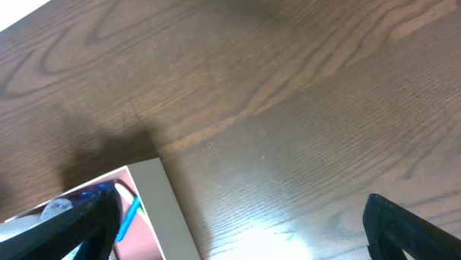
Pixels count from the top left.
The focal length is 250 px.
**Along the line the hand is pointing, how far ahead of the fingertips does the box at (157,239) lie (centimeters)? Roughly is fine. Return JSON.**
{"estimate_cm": 14}

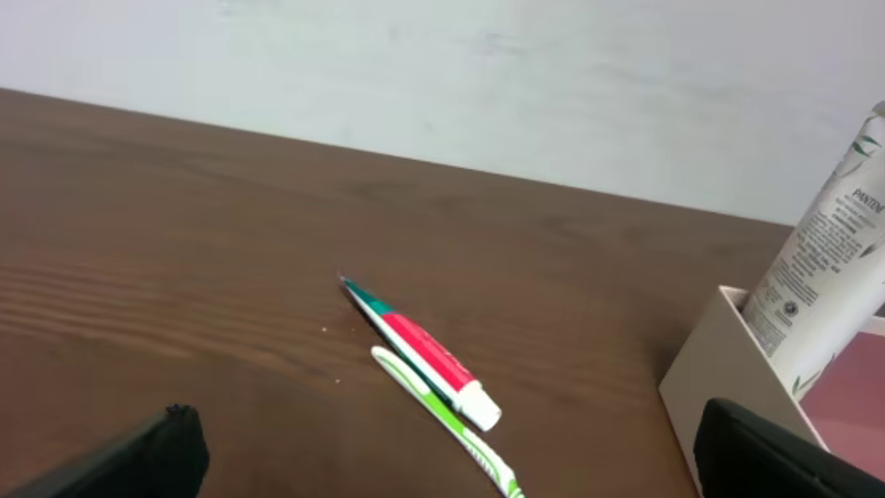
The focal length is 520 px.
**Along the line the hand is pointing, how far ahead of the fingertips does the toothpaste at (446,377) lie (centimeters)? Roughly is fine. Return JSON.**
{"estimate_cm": 17}

